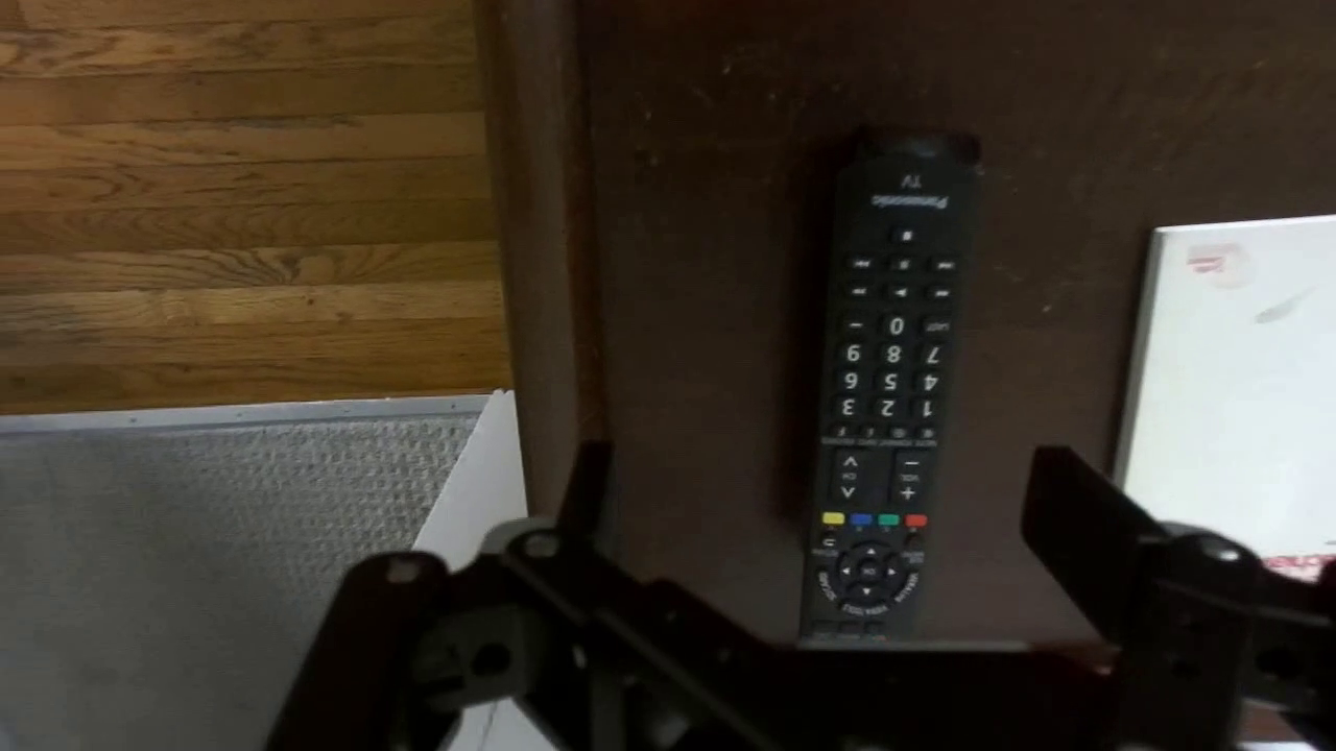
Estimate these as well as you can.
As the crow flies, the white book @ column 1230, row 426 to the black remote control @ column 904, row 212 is 19.1 cm.
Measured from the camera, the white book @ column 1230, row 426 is 33.0 cm away.
